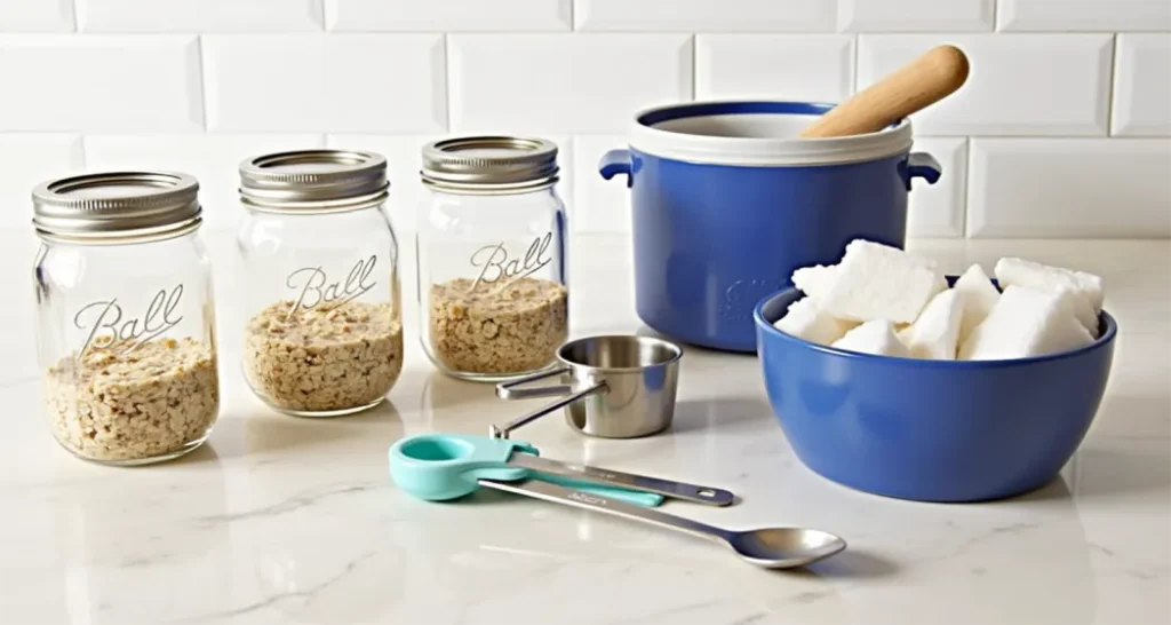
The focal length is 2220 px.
1. width of the glass mason jar at 125,316 in inches?
Roughly 3.2 in.
2. How much does the teal measuring spoon at 520,463 measure along its longest side in inches?
Roughly 6.0 in.
3. How much distance lies between the stainless steel measuring cup at 605,386 and the teal measuring spoon at 520,463, point to point in inches?
Roughly 3.3 in.
